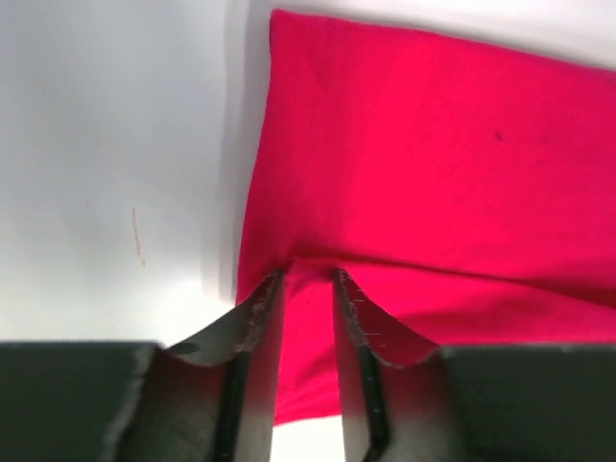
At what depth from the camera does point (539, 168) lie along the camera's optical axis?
157mm

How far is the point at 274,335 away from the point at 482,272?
0.120 meters

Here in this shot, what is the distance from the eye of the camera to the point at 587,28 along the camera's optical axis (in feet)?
0.434

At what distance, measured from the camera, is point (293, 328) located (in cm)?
16.6

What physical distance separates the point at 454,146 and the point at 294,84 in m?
0.067

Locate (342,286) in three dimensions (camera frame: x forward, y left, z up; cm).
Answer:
(12.2, -1.1, -1.8)

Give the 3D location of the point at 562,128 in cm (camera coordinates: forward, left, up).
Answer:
(14.9, -10.3, 4.1)

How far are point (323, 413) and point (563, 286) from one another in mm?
144

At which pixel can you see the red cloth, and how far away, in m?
(433,164), 0.146 m

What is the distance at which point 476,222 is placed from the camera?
16.5 centimetres

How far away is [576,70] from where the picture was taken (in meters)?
0.138

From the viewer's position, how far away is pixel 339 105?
0.127 meters

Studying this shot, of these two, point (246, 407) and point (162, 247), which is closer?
point (246, 407)

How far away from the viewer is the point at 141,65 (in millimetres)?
110

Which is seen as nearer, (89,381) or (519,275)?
(89,381)

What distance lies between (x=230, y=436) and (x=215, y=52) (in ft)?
0.337

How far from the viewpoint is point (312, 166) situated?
13.5cm

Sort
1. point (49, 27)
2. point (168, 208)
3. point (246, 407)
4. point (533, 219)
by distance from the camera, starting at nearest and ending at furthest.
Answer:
point (246, 407) → point (49, 27) → point (168, 208) → point (533, 219)
